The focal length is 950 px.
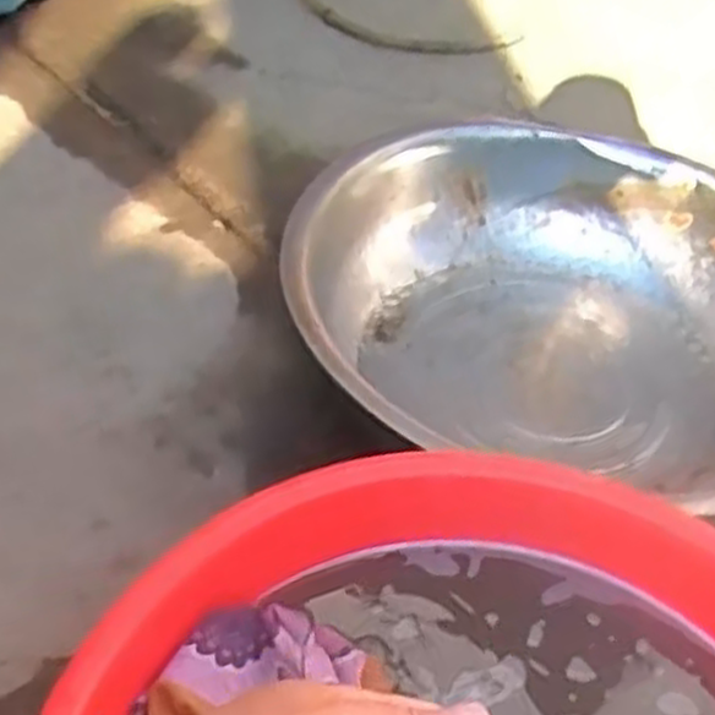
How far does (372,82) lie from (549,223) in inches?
19.77

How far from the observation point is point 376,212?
1.187m

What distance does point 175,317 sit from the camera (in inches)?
47.37

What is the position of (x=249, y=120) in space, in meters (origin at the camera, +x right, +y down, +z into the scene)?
(-0.171, -0.375, 1.541)

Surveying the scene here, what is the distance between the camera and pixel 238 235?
4.200ft

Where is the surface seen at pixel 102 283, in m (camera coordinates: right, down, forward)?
(-0.323, -0.093, 1.233)

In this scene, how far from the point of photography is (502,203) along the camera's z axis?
50.11 inches

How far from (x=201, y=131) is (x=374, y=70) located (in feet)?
1.094

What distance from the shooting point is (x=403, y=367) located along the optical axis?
1.108 m

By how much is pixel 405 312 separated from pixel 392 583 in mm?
432

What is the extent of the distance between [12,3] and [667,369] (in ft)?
4.190

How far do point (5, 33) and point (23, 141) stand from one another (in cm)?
45.3

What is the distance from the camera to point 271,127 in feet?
5.128

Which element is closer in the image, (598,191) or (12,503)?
(12,503)

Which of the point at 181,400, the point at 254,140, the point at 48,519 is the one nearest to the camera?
the point at 48,519

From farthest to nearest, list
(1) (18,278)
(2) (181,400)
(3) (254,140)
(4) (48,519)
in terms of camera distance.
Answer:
(3) (254,140)
(1) (18,278)
(2) (181,400)
(4) (48,519)

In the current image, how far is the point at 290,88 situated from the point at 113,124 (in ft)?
0.996

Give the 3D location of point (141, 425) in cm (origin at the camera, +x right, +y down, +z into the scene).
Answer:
(-23.5, 7.5, 104.7)

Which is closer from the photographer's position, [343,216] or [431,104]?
[343,216]

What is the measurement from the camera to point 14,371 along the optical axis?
3.664 ft

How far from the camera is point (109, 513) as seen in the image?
0.969 m

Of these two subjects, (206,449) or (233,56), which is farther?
(233,56)

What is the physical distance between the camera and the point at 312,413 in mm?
1026
